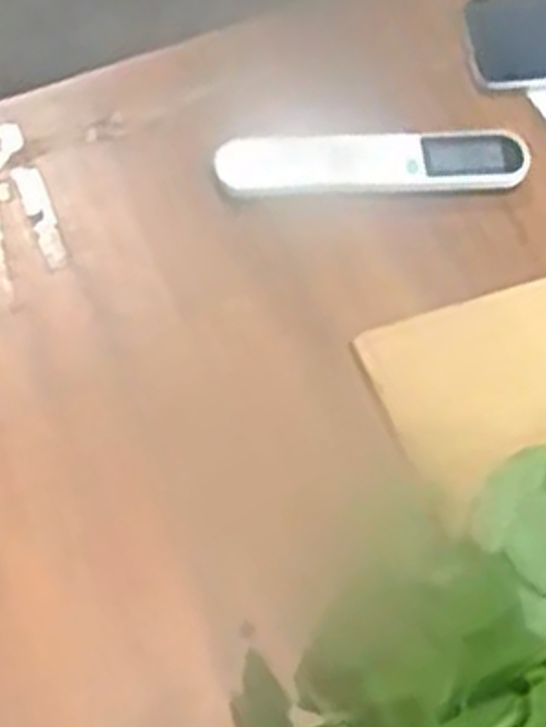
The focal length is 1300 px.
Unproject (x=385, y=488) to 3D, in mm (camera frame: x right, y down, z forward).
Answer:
(56, 61, 655)

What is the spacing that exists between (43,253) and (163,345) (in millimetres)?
90

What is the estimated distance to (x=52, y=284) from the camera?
2.351 ft

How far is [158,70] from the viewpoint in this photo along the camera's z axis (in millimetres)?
797

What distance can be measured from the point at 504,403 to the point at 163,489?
0.182 meters

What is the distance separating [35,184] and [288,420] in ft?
0.680

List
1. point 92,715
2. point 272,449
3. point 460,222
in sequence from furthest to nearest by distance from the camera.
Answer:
1. point 460,222
2. point 272,449
3. point 92,715

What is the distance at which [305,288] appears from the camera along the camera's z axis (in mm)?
717

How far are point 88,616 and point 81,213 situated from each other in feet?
0.777

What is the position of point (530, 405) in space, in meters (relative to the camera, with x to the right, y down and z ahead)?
(0.133, 0.021, 0.684)

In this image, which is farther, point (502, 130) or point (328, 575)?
point (502, 130)

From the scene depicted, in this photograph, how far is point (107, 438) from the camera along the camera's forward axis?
673mm

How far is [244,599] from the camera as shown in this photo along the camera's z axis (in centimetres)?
62.6

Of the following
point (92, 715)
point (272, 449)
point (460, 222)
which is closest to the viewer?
point (92, 715)

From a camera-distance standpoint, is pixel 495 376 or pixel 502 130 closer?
pixel 495 376

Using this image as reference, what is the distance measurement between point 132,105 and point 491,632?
39.2cm

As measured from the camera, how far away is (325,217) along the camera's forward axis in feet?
2.435

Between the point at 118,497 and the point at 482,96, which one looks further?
the point at 482,96

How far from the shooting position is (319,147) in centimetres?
76.0

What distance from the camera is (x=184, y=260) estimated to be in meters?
0.730

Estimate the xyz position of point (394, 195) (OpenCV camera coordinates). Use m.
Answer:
(0.070, -0.098, 0.751)

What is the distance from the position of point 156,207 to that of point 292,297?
0.332ft

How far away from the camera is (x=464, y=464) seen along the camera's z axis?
0.672 m
